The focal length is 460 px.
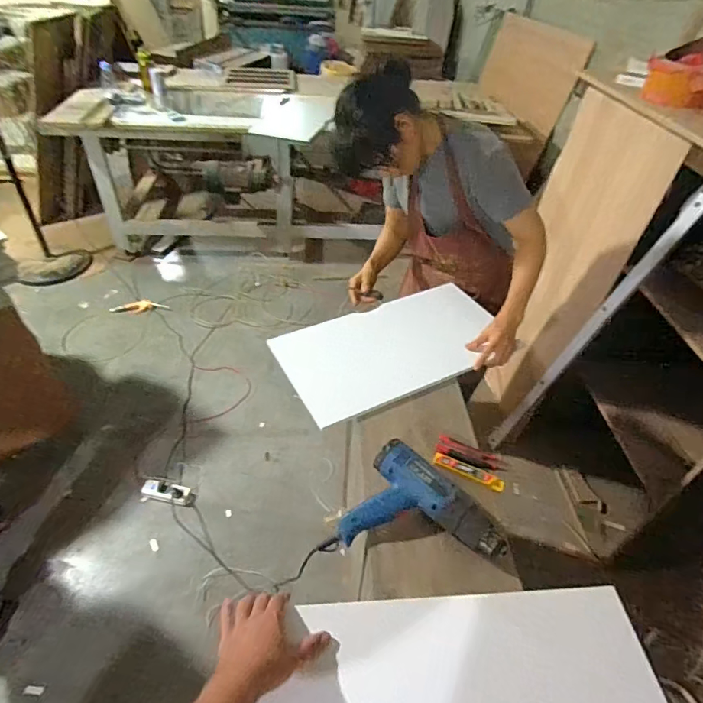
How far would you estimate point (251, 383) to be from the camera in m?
2.116

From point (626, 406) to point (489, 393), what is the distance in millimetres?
649

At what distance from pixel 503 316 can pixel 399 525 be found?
59.2 cm

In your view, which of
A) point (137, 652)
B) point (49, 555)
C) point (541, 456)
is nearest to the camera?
point (137, 652)

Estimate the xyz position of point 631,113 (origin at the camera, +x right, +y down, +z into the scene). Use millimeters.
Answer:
(873, -742, 1442)

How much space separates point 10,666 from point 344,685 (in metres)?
1.172

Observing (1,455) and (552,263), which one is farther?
(552,263)

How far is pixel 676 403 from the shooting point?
1.377 meters

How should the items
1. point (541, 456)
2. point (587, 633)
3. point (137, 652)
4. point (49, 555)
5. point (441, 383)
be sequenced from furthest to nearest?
point (541, 456) → point (49, 555) → point (137, 652) → point (441, 383) → point (587, 633)

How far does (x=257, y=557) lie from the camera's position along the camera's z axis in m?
1.579

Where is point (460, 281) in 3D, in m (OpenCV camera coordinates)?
(0.316, -0.203, 1.341)

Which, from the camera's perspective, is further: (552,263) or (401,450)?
(552,263)

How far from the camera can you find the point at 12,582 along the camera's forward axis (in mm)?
1338

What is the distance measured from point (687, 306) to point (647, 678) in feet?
3.507

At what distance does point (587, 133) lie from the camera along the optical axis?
164.3 centimetres

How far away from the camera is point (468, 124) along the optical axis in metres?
1.142

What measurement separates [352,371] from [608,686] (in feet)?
2.559

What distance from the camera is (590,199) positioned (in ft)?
5.311

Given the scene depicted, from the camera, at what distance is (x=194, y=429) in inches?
72.29

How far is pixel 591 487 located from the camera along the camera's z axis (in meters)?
1.699

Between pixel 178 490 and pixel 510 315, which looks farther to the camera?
pixel 178 490

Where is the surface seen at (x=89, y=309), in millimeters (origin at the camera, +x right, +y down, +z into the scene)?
(-1351, -215, 2387)

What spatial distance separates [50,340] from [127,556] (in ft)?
3.964
